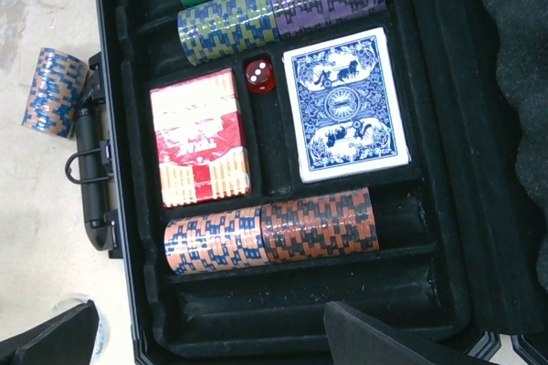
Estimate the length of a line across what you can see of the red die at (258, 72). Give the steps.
Physical size ≈ 2.1 cm
Edge pixels: (257, 60), (262, 91)
Apparent size = √((262 - 257)² + (91 - 60)²) = 31 px
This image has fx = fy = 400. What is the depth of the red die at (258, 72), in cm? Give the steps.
Depth = focal length · physical size / apparent size = 400 · 2.1 / 31 = 27.1 cm
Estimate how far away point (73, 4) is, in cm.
36.6
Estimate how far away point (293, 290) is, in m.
0.277
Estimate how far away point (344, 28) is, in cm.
26.0
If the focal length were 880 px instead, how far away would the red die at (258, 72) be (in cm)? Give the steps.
Depth = focal length · physical size / apparent size = 880 · 2.1 / 31 = 59.6 cm
